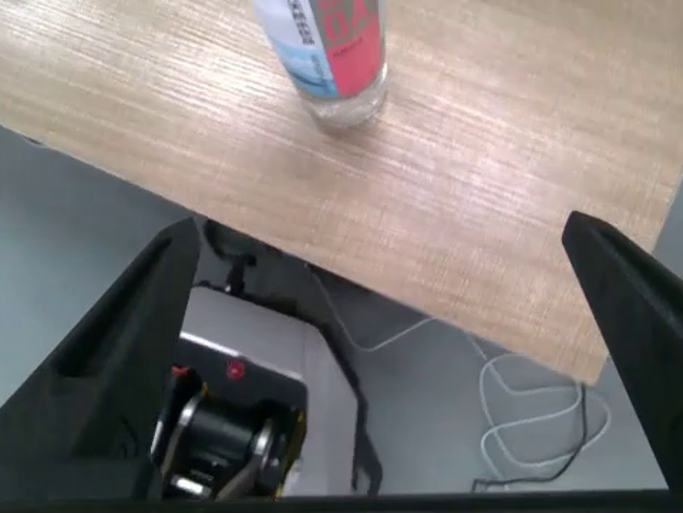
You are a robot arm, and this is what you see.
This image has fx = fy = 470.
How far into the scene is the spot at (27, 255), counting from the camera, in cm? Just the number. 110.4
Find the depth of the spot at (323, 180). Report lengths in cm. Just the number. 30.4
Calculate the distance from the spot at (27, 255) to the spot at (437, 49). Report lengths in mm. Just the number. 1152
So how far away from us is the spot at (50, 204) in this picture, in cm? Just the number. 111.3
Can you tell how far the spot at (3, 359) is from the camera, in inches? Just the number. 42.8
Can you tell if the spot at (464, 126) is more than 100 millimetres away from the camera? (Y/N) Y
